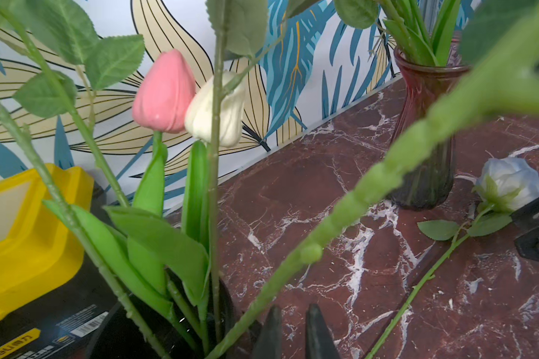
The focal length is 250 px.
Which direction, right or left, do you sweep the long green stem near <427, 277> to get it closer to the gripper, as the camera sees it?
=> left
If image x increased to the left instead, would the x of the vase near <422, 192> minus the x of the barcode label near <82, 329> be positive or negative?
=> negative
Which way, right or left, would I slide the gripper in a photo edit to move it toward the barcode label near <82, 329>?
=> left
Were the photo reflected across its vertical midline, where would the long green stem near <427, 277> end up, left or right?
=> left
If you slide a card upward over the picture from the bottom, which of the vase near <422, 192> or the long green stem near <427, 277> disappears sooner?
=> the long green stem
